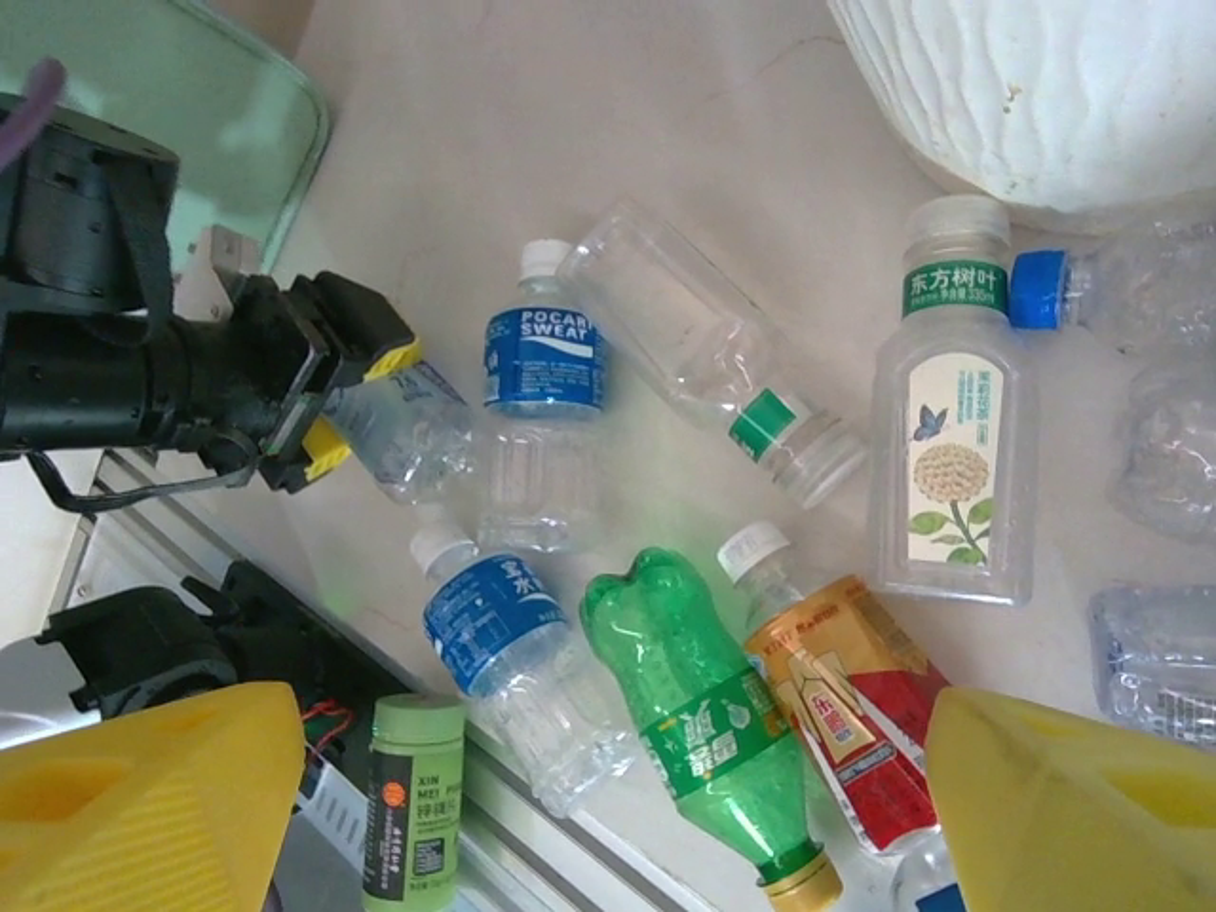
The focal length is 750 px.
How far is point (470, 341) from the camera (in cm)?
45.9
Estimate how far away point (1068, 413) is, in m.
0.301
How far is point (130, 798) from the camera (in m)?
0.064
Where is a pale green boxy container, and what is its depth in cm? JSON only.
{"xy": [171, 95], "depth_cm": 44.9}
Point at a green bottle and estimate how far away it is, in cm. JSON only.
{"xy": [703, 722], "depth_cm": 30.2}
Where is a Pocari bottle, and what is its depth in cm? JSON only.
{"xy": [542, 361], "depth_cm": 36.0}
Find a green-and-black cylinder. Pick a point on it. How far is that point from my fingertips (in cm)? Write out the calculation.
Where the fingertips would meet: pixel (614, 723), depth ≈ 9.4 cm
Green-and-black cylinder: pixel (415, 798), depth ≈ 39.0 cm
Ahead = object depth - fingertip depth = 39.0 - 9.4 = 29.6 cm
Right of the fingertips ≈ -10.1 cm
Down from the fingertips ≈ 14.6 cm
Straight-line distance = √(ahead² + right² + down²) = √(29.6² + (-10.1)² + 14.6²) = 34.5 cm
